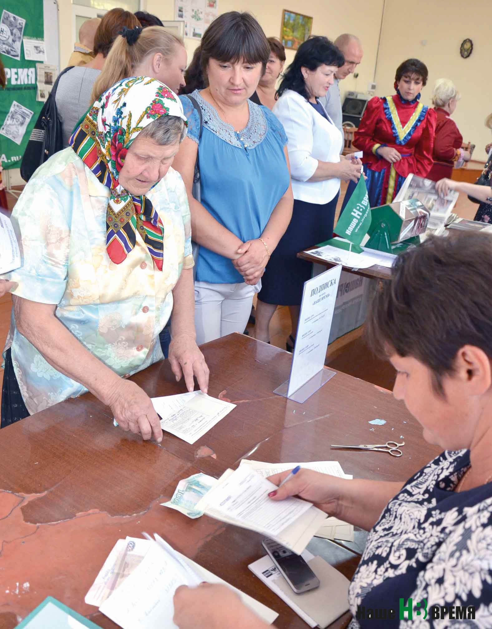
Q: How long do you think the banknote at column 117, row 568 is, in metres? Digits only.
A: 0.139
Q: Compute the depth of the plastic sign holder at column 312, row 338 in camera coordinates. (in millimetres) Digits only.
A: 1947
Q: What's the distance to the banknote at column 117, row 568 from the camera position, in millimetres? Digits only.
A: 1439
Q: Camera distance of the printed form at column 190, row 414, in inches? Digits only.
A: 71.7
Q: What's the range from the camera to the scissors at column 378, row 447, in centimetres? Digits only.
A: 176.0
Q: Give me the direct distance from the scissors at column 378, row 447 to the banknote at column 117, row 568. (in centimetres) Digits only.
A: 60.1
